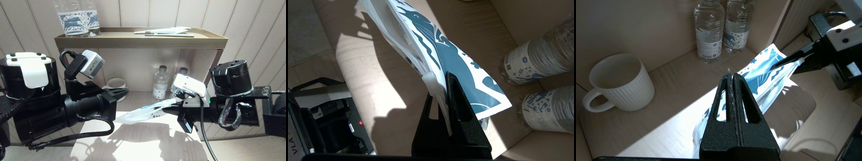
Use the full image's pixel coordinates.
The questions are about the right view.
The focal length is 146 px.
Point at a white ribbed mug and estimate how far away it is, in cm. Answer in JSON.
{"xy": [618, 82], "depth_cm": 31.5}
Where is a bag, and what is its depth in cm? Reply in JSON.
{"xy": [765, 71], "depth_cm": 23.4}
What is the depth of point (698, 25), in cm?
33.9
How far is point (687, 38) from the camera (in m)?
0.41
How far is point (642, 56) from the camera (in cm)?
35.5
